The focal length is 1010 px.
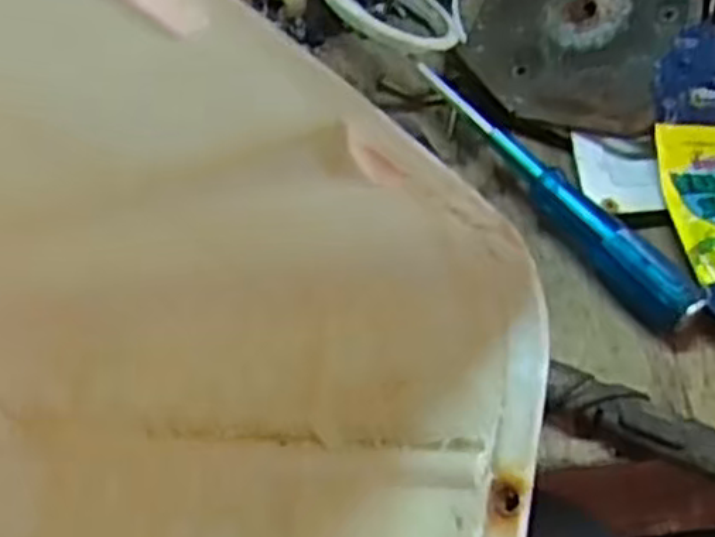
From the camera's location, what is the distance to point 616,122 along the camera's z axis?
52.4 centimetres

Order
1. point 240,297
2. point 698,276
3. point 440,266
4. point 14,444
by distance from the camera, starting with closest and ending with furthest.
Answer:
point 440,266
point 240,297
point 698,276
point 14,444

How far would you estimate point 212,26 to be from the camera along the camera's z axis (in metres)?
0.255

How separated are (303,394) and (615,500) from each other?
0.214m

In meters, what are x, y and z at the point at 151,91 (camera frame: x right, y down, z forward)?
(-0.059, -0.051, 0.291)

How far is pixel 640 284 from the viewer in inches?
18.90

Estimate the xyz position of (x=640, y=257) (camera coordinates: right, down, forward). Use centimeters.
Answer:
(13.8, -0.5, 48.6)

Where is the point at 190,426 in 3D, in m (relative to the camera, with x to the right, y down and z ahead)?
(-0.074, 0.070, 0.451)

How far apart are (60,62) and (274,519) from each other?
19.5 cm

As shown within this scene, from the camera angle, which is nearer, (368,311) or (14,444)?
(368,311)

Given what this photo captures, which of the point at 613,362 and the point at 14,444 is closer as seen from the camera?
the point at 613,362

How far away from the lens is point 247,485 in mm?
408

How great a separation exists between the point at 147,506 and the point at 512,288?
8.10 inches

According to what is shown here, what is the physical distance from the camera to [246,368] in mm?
434

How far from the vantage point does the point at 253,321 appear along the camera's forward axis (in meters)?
0.433

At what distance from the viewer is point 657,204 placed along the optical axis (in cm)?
51.2

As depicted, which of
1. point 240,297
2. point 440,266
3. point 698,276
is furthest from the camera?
point 698,276

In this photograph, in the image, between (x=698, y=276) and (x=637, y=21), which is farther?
(x=637, y=21)

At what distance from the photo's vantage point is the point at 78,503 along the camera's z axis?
489 millimetres

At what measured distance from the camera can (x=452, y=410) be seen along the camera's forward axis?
0.355 metres

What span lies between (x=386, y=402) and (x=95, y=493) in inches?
7.05

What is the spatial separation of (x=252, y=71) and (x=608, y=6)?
352 millimetres
